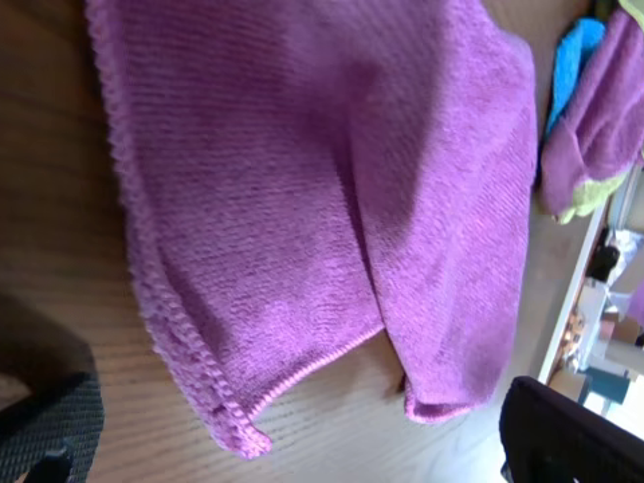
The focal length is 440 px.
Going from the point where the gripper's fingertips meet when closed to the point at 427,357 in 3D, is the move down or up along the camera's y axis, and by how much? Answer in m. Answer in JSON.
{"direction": "down", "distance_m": 0.020}

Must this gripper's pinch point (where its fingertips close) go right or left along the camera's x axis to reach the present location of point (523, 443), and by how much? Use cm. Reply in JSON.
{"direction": "right", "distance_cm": 4.7}

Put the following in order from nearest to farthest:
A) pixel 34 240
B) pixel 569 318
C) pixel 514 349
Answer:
pixel 34 240
pixel 514 349
pixel 569 318

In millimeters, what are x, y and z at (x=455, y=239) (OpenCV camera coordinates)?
(54, -1, 180)

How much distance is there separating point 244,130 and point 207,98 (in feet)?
0.046

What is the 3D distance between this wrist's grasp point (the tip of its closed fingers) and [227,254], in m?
0.042

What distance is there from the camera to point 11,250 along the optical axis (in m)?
0.075

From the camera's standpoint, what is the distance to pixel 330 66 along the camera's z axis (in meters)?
0.124

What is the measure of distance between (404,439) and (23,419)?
286 millimetres

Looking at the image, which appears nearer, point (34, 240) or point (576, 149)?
point (34, 240)

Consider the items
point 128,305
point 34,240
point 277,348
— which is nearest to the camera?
point 34,240

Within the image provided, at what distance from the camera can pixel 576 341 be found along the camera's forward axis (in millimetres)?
1132

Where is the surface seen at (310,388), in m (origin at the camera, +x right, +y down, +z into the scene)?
(-0.005, 0.061, 0.181)

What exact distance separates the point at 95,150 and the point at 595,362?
1.907 metres

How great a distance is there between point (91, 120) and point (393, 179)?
3.44 inches

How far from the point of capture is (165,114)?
0.090 meters

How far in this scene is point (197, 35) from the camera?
0.300 ft

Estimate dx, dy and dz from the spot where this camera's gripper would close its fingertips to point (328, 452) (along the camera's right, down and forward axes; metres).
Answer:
(0.009, 0.070, 0.118)

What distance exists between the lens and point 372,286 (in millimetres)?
177

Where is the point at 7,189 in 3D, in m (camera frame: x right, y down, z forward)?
(-0.055, -0.009, 0.072)

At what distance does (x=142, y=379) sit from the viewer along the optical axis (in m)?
0.108

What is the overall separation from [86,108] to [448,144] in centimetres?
10.5

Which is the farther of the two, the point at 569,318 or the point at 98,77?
the point at 569,318

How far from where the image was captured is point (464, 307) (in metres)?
0.219

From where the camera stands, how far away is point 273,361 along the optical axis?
0.144 meters

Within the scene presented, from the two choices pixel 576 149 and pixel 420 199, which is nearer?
pixel 420 199

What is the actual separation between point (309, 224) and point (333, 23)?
0.059 meters
